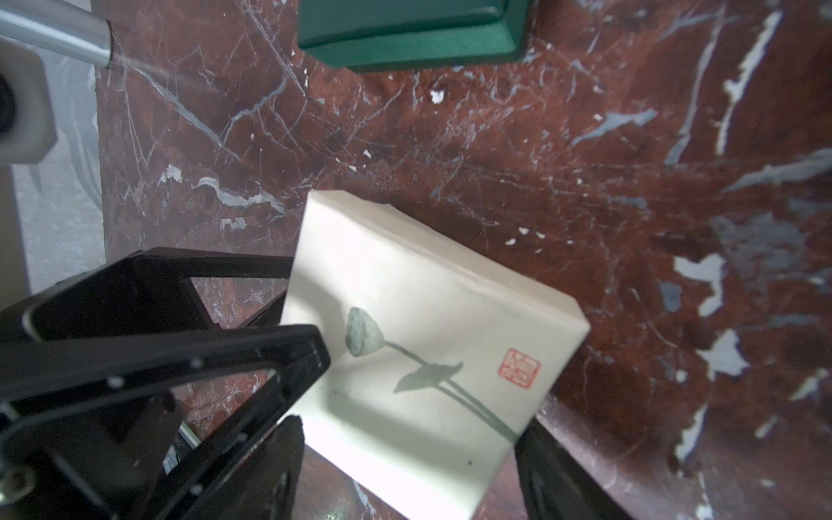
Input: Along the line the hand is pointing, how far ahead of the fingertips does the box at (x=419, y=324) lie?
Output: 8 mm
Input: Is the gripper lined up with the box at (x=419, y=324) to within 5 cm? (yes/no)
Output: yes
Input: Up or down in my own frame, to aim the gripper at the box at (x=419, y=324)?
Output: up
